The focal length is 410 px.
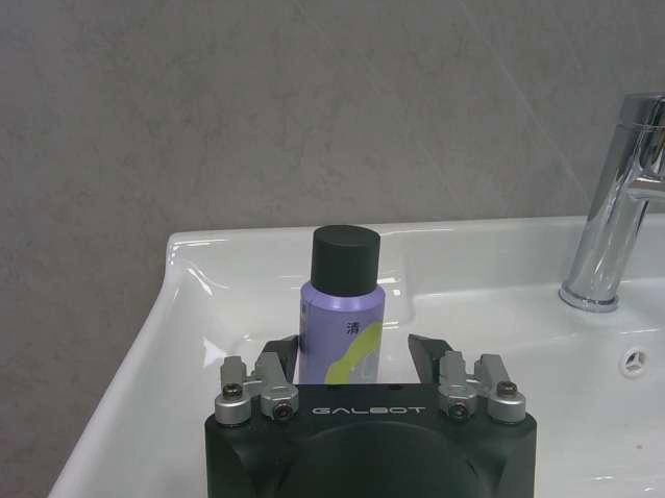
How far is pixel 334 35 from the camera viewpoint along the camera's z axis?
342 millimetres

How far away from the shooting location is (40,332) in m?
0.387

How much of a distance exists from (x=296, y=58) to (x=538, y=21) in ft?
0.722

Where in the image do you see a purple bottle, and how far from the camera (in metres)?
(343, 330), 0.184 metres

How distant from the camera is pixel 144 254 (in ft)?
1.240

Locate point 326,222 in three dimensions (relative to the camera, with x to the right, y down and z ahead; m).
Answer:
(-0.006, -0.025, 0.397)

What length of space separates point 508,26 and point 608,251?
0.725 ft

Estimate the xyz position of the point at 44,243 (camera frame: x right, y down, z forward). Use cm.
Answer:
(-25.4, -0.5, 35.9)

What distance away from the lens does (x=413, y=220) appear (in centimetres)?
41.2

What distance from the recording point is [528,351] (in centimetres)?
33.6

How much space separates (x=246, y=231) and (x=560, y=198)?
326mm

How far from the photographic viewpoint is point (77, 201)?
352 mm

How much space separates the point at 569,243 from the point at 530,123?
0.420ft

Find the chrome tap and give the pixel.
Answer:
(620, 206)

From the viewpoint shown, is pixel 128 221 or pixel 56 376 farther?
pixel 56 376

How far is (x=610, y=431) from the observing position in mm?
360

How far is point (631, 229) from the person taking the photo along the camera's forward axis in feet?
1.173

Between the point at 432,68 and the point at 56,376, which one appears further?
the point at 56,376

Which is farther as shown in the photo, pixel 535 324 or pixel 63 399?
pixel 63 399
